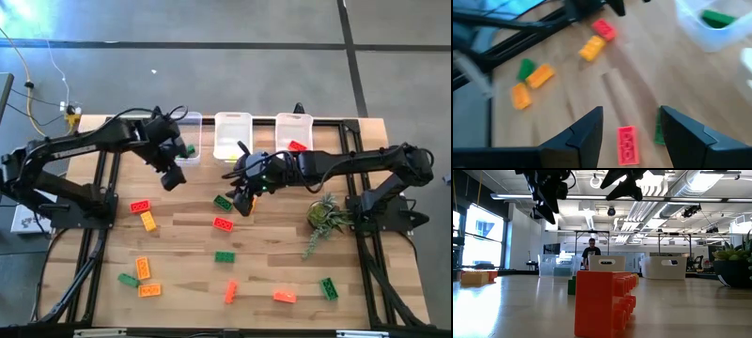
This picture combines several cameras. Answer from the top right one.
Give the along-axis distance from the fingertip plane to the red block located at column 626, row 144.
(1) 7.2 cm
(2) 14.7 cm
2
